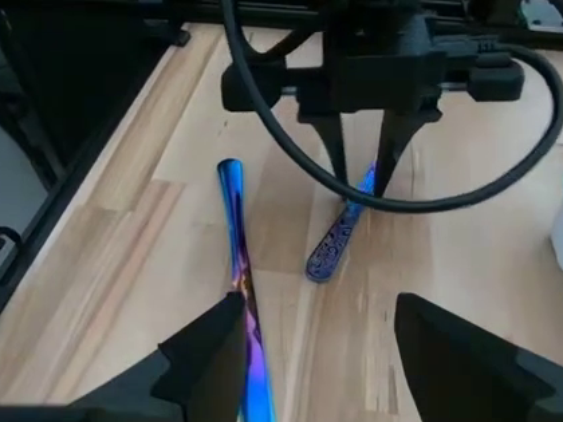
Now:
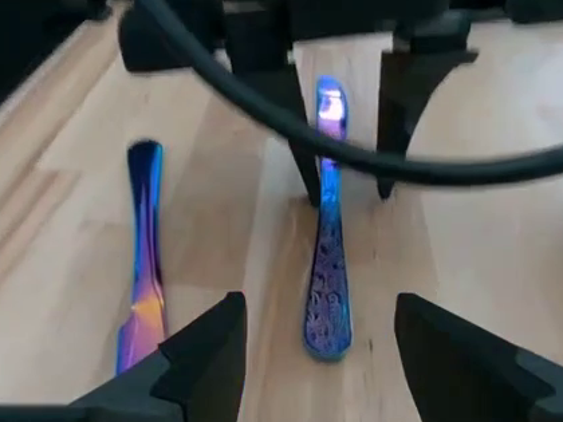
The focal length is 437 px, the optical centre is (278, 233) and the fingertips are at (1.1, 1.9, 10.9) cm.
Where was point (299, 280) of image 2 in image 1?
[341, 269]
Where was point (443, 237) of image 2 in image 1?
[441, 243]
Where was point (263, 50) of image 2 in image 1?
[317, 102]
